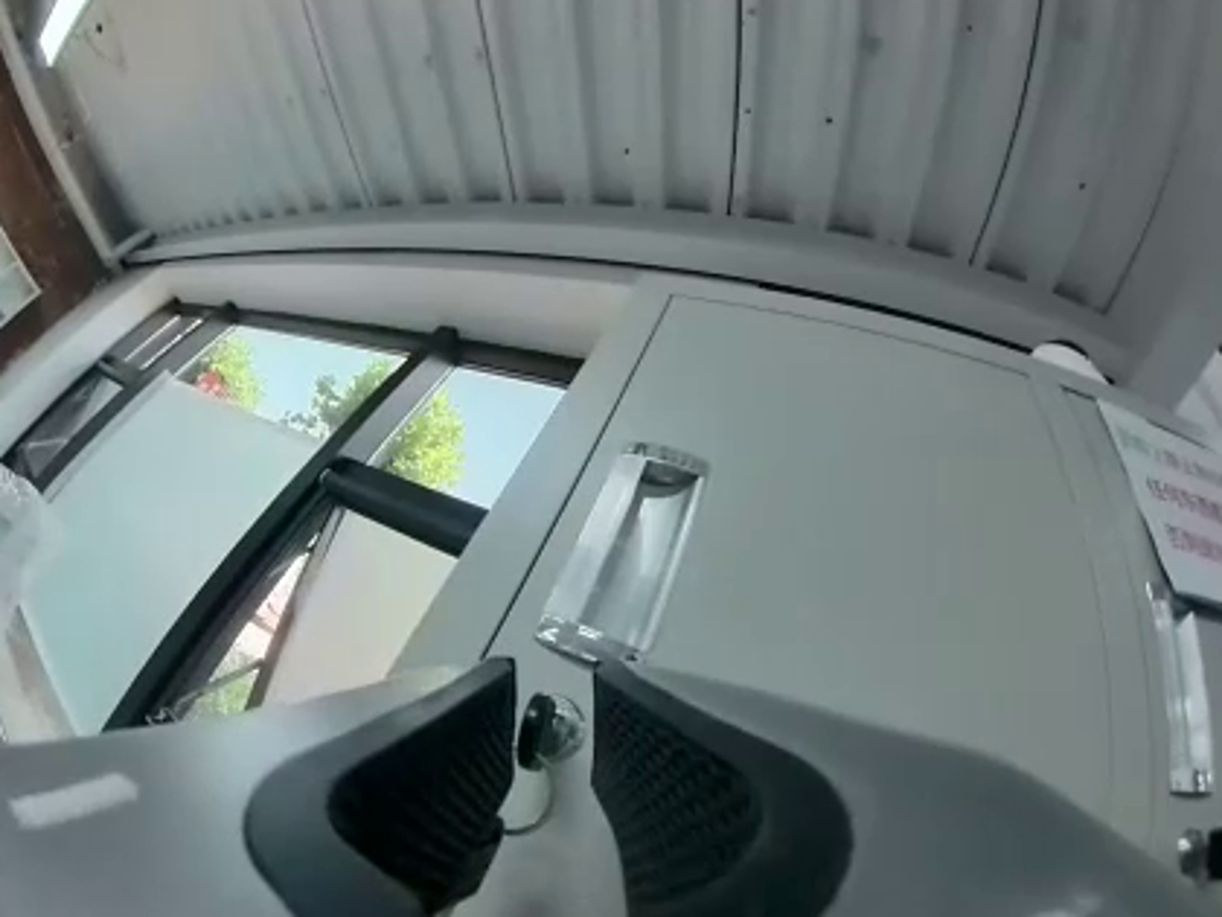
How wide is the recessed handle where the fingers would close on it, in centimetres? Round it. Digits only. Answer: 4
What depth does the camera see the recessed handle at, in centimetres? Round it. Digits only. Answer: 17
